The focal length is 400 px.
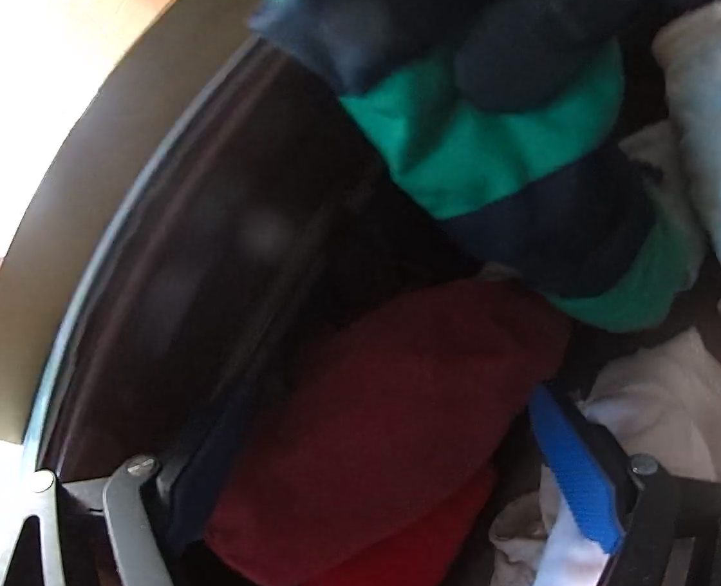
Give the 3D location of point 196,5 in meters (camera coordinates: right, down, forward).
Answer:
(-0.064, -0.105, 0.109)

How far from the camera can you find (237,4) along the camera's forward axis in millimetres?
118

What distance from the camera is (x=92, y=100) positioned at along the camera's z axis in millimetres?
104

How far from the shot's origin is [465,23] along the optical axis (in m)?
0.072

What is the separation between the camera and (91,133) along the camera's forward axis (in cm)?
10.9

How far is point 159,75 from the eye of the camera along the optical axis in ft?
0.377

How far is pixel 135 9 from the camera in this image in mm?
803

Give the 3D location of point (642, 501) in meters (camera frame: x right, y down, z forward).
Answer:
(0.056, 0.044, 0.057)

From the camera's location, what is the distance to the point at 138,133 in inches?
4.69

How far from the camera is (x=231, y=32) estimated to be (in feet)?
0.401

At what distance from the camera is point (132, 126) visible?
11.7cm
